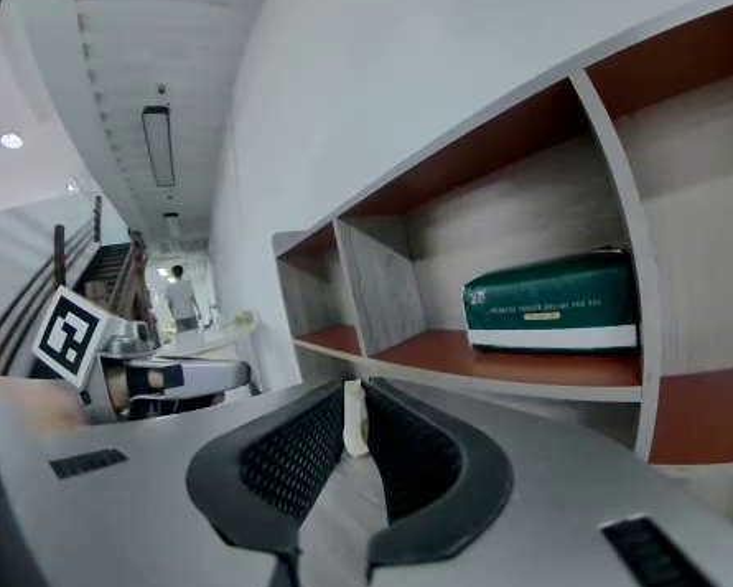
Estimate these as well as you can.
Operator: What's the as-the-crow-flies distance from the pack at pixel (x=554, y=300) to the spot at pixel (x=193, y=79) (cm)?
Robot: It's about 232.4 cm.
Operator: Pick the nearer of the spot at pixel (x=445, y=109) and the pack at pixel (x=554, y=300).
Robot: the pack at pixel (x=554, y=300)
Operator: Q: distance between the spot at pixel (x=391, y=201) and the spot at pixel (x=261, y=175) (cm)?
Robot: About 93.4 cm apart.
